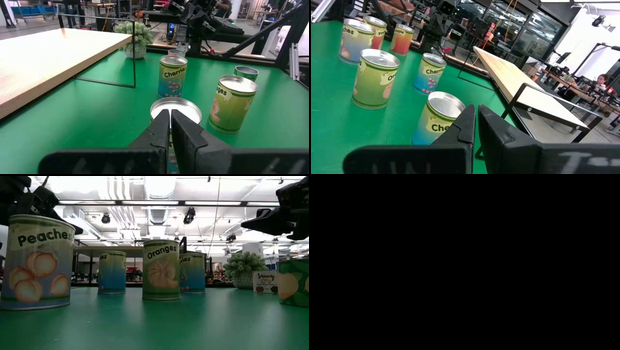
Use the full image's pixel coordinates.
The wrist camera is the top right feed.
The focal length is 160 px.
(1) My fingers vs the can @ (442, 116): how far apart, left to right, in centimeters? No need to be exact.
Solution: 4 cm left, more or less.
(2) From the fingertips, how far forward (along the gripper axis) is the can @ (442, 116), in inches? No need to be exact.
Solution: 4 in from the fingertips.
